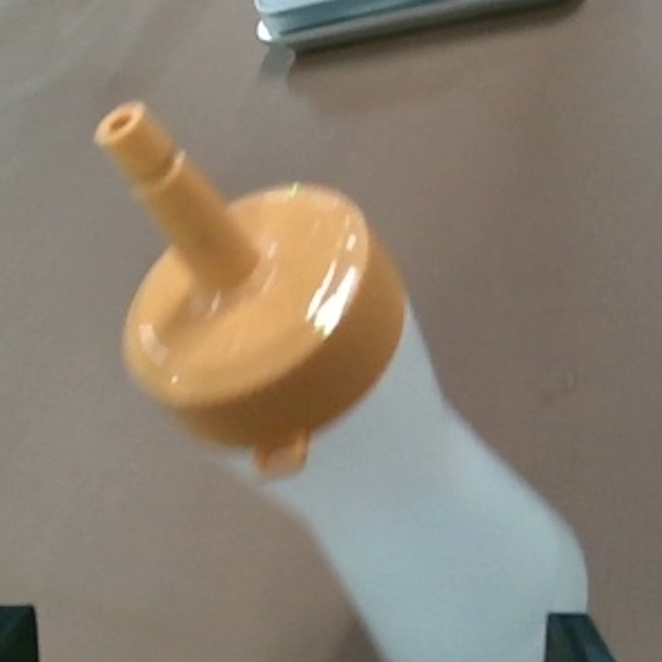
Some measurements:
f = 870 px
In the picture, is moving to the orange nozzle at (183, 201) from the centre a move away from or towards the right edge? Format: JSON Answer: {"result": "away from"}
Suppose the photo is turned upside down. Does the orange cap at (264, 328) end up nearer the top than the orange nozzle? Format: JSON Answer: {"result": "yes"}
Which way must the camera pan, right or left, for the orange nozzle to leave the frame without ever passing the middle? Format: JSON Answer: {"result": "right"}
